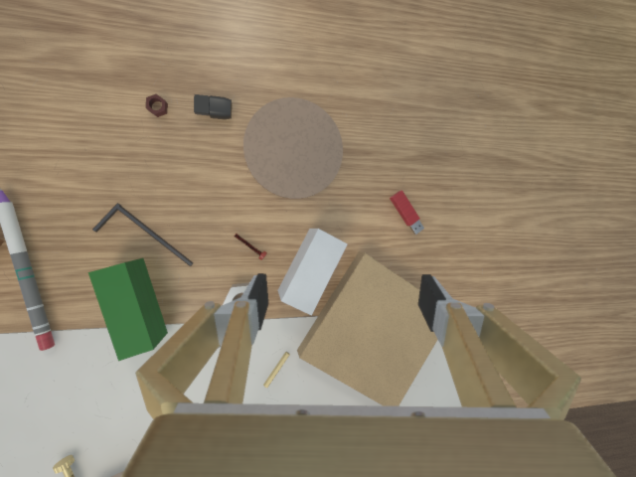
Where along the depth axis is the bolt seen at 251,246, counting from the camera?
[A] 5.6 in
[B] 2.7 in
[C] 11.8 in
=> [C]
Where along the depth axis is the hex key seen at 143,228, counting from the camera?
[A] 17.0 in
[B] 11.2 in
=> [B]
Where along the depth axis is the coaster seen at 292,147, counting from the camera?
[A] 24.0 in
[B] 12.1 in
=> [B]
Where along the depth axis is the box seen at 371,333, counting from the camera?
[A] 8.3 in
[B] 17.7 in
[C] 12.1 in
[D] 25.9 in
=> [C]
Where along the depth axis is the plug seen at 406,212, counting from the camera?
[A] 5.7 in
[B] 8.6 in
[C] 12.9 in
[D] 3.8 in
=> [C]
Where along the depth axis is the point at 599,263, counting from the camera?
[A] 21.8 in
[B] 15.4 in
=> [B]
